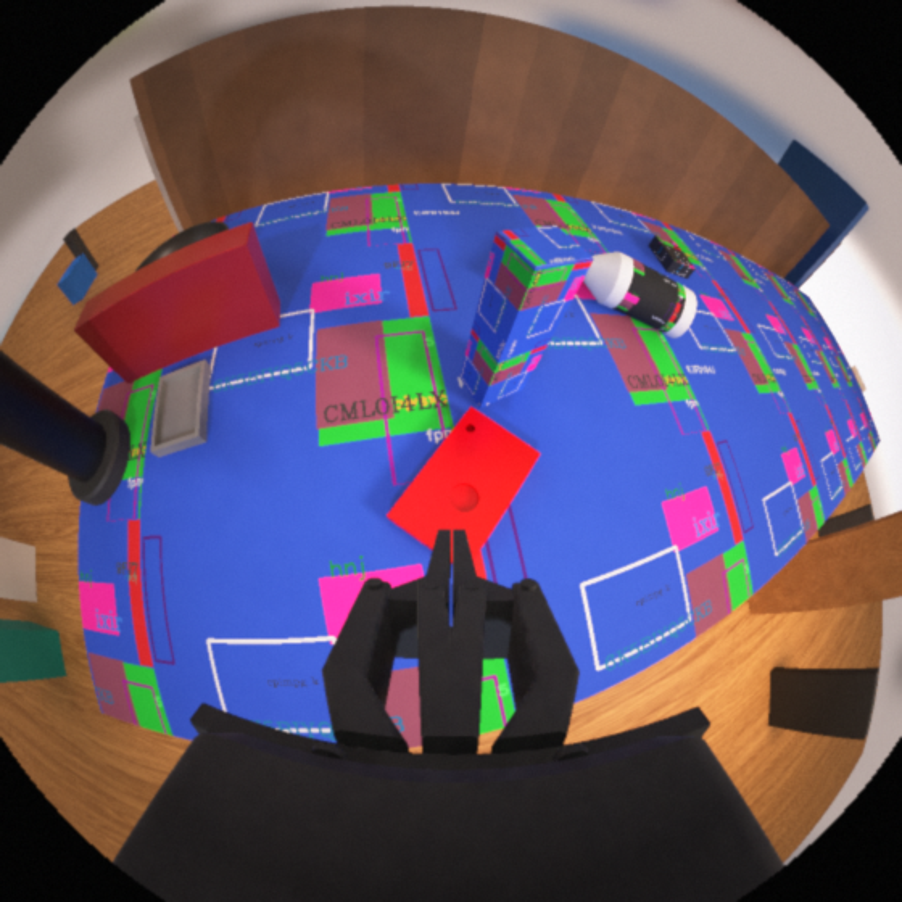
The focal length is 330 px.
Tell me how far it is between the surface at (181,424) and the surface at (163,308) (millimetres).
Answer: 98
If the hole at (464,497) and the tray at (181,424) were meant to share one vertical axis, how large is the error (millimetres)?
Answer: 246
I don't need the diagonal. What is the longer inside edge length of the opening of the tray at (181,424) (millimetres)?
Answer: 67
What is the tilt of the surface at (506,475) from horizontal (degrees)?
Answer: 0
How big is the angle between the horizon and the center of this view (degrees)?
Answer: 68
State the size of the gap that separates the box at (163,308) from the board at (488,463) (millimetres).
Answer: 185
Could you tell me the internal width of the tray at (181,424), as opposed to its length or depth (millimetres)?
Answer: 46
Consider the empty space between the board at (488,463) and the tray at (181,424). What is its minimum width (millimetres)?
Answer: 159
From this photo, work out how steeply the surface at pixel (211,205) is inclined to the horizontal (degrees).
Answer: 90
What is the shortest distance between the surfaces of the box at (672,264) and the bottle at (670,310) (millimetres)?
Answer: 125
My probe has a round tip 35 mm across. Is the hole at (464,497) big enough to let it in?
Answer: no
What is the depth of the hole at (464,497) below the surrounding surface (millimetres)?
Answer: 4
